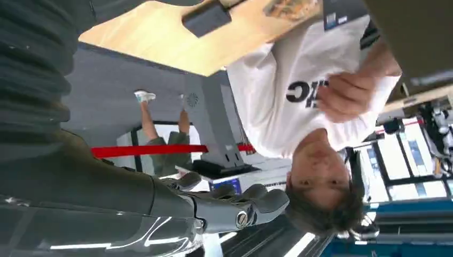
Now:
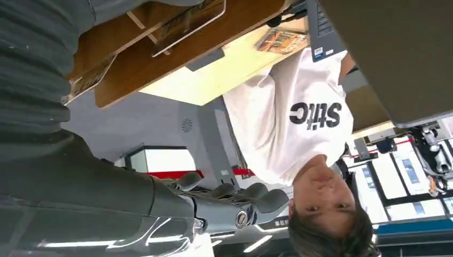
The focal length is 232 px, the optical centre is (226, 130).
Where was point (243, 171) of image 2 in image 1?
[247, 148]
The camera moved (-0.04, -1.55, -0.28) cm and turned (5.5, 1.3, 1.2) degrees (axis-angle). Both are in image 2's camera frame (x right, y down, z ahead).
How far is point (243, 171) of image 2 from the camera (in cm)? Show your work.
Same point in image 1: (247, 148)
Lens distortion: small
With the camera's turn undone = (247, 148) rotated by (-5.5, -1.3, -1.2) degrees = (243, 170)
Parallax in y = 170 − 171 = -1 px, too small to triangulate
Estimated depth ≈ 179.1 cm
